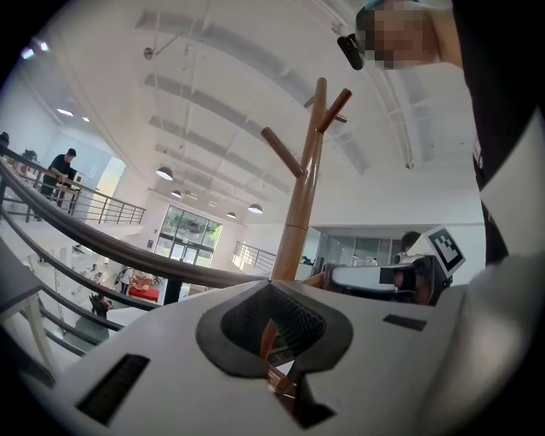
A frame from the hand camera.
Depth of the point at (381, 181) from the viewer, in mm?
2597 millimetres.
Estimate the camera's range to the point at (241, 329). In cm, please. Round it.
7 centimetres.
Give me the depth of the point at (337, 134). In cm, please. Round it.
219 centimetres.
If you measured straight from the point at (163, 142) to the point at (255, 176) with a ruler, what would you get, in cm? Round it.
349 centimetres.
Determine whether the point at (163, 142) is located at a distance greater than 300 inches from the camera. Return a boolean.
False
